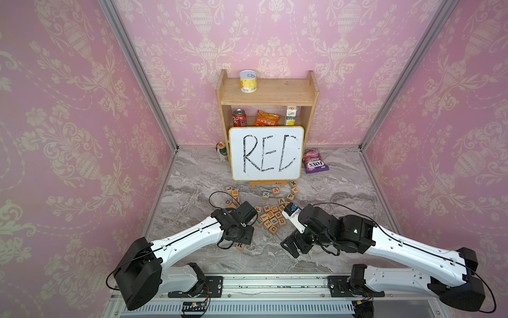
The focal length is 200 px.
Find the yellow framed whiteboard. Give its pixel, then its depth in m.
(276, 157), 0.955 m
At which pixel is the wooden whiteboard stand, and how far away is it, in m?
(282, 183), 1.009 m
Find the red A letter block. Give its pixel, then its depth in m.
(275, 191), 0.994 m
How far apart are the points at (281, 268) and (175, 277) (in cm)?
42.7
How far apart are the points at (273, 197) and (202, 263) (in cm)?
43.6
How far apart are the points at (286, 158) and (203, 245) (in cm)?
58.1
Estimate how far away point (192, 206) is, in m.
0.976
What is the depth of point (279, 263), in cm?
81.2
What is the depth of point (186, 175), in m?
1.100
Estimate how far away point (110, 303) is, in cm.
73.1
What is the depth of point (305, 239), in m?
0.597
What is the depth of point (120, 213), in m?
0.793
